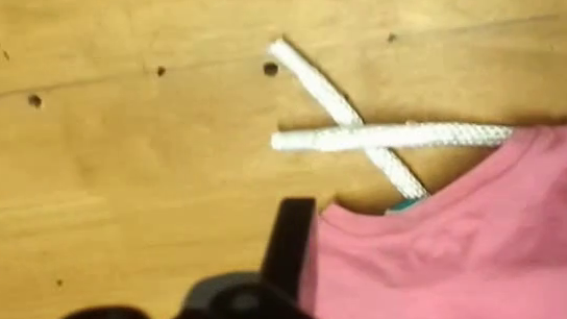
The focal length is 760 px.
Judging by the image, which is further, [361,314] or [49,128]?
[49,128]

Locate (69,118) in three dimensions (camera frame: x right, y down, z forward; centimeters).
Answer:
(-13.7, -2.7, 51.7)

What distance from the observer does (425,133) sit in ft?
1.49

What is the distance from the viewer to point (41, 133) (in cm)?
52.7

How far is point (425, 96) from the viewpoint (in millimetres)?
454

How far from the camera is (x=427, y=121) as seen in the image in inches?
18.08

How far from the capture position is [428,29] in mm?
437

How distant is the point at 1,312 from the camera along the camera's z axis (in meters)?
0.59

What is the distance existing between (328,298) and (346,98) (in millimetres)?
126

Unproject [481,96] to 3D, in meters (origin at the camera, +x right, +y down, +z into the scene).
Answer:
(0.118, -0.038, 0.446)

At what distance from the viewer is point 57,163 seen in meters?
0.53

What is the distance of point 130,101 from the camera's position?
0.50 metres

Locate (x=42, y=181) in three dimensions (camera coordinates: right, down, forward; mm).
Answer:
(-160, 14, 541)

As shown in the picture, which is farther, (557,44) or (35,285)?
(35,285)

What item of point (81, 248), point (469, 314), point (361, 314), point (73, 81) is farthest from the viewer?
point (81, 248)

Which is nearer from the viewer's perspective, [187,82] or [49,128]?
[187,82]

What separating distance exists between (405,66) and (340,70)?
40mm

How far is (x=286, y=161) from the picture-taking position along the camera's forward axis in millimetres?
493

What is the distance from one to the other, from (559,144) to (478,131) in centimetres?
4.7

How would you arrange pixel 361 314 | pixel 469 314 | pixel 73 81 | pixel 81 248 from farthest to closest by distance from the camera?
pixel 81 248 → pixel 73 81 → pixel 361 314 → pixel 469 314

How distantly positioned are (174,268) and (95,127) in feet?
0.36

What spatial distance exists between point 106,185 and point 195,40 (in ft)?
0.40

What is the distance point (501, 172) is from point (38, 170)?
30.8cm
